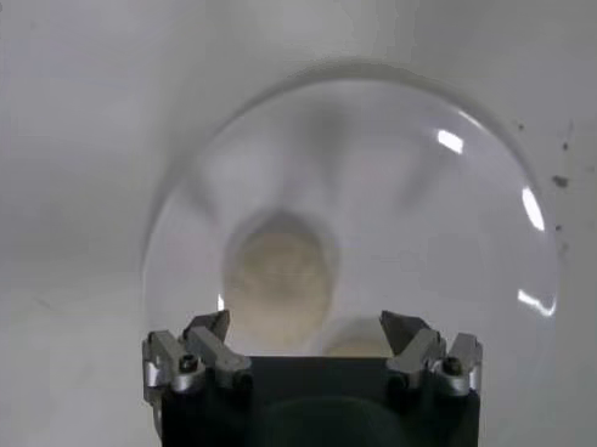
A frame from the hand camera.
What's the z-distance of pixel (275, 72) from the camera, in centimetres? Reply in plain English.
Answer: Pixel (275, 72) lies at roughly 30.0 centimetres from the camera.
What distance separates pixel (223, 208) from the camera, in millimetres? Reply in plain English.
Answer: Pixel (223, 208) has a depth from the camera of 292 millimetres.
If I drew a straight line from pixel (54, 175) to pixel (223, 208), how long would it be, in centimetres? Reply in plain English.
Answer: The vector from pixel (54, 175) to pixel (223, 208) has a length of 12.5 centimetres.
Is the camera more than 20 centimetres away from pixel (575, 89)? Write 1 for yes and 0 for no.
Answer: 1
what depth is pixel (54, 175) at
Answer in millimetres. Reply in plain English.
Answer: Measured from the camera, pixel (54, 175) is 283 millimetres away.
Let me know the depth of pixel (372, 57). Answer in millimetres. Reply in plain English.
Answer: Relative to the camera, pixel (372, 57) sits at a depth of 310 millimetres.
